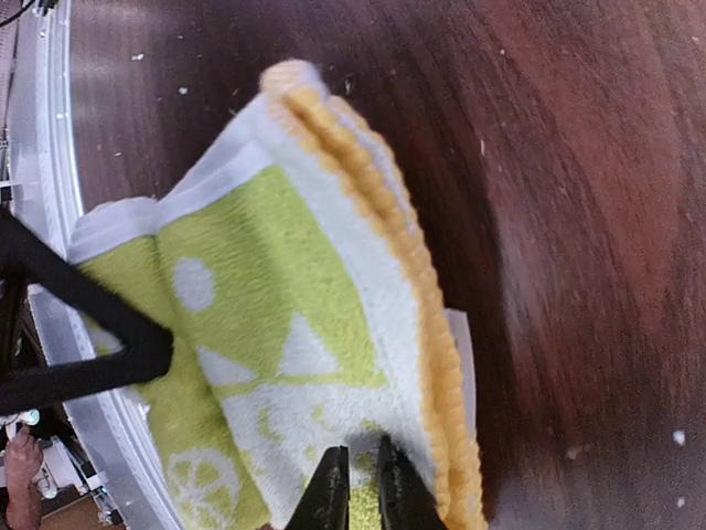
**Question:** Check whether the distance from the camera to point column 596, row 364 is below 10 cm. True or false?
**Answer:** True

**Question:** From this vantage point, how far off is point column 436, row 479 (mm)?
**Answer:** Roughly 70 mm.

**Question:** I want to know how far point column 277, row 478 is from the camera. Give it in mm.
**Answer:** That's 102 mm.

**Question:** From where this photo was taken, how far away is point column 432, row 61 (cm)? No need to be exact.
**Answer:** Its depth is about 7 cm.

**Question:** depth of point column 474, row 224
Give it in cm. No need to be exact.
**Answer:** About 7 cm.

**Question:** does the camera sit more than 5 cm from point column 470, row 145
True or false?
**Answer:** True

